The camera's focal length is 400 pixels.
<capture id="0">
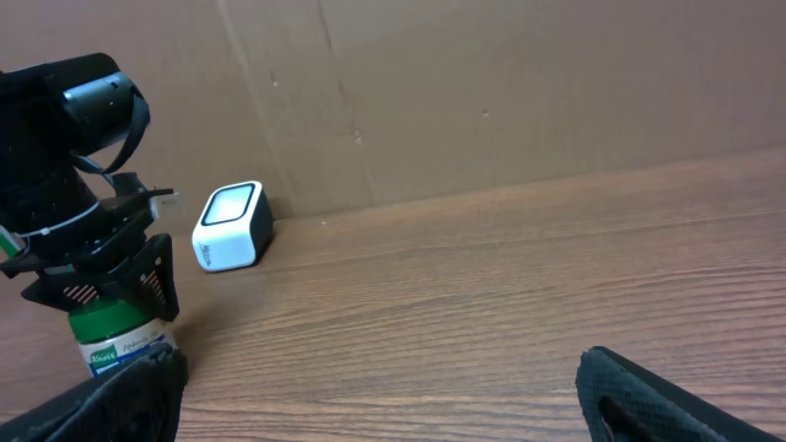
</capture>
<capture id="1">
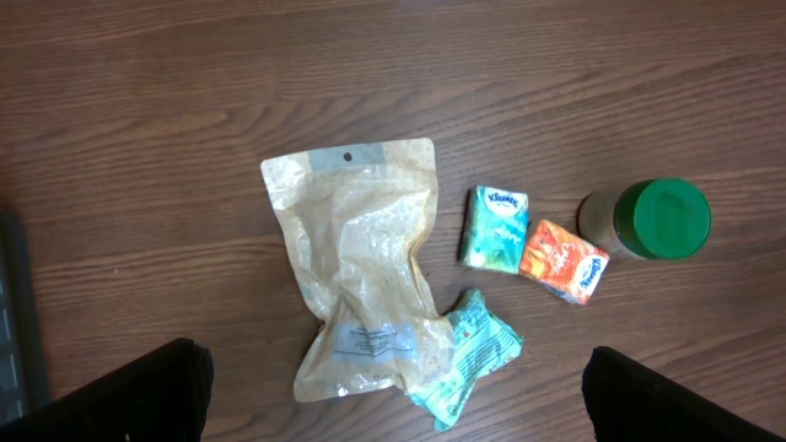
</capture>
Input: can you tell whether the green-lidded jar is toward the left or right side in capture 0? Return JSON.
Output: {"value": "left"}
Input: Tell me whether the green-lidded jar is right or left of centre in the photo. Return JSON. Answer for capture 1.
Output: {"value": "right"}
